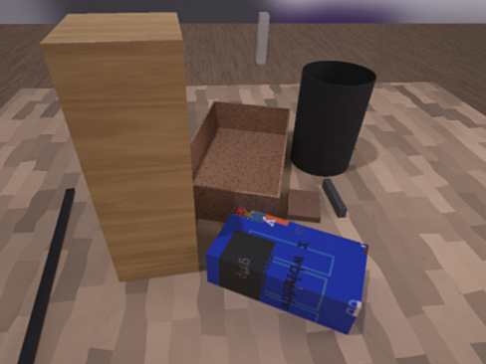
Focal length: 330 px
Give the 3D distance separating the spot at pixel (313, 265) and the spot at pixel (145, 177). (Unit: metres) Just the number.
0.18
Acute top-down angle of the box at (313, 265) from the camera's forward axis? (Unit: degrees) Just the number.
70
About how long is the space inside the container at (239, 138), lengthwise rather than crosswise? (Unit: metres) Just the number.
0.25
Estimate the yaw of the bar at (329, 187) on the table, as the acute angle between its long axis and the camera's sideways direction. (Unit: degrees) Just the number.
82
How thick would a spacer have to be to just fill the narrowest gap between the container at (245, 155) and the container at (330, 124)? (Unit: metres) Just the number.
0.01
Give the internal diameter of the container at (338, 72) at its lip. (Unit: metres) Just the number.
0.10
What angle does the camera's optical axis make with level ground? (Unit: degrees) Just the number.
38
